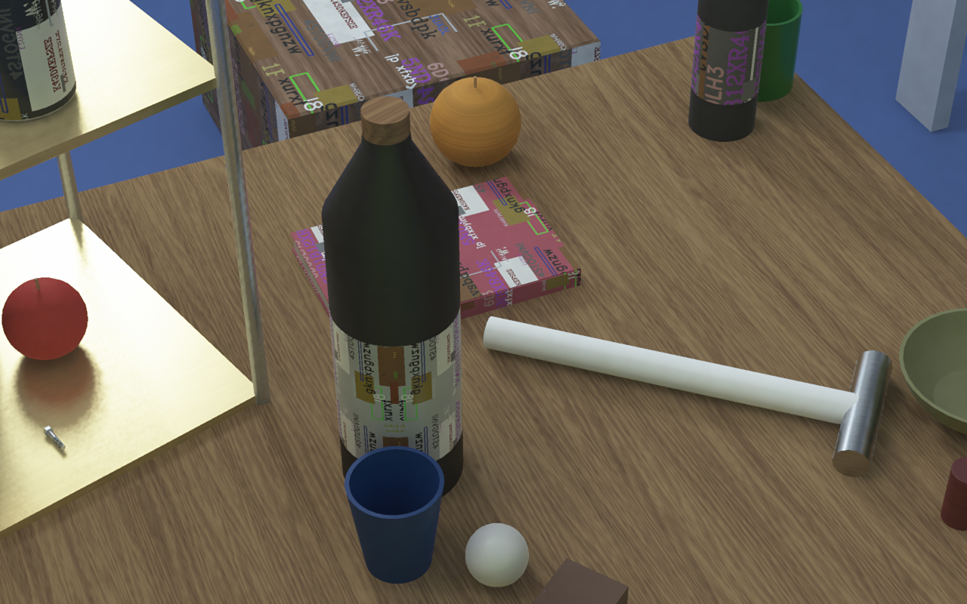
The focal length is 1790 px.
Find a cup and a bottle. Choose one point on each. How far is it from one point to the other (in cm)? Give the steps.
Cup: pixel (392, 494), depth ≈ 122.3 cm
Bottle: pixel (395, 297), depth ≈ 113.5 cm
Offset in the image plane ≈ 13.5 cm
Depth offset = 122.3 - 113.5 = 8.8 cm
Straight-line distance = sqrt(offset in the image plane^2 + depth offset^2) = sqrt(13.5^2 + 8.8^2) = 16.1 cm
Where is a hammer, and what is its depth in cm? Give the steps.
Position in the image: (720, 382)
Opposite edges: (485, 328), (880, 417)
Size in the image = sqrt((880 - 485)^2 + (417 - 328)^2) = 405 px
Real size ≈ 30.3 cm
Distance from the camera = focal length * real size / size in the image = 1790 * 30.3 / 405 = 133.9 cm
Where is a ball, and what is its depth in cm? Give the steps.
Position in the image: (496, 555)
Opposite edges: (497, 523), (497, 587)
Size in the image = 587 - 523 = 64 px
Real size ≈ 4.2 cm
Distance from the camera = focal length * real size / size in the image = 1790 * 4.2 / 64 = 117.5 cm
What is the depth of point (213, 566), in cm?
122.5
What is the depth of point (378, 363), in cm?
117.4
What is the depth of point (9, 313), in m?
1.340
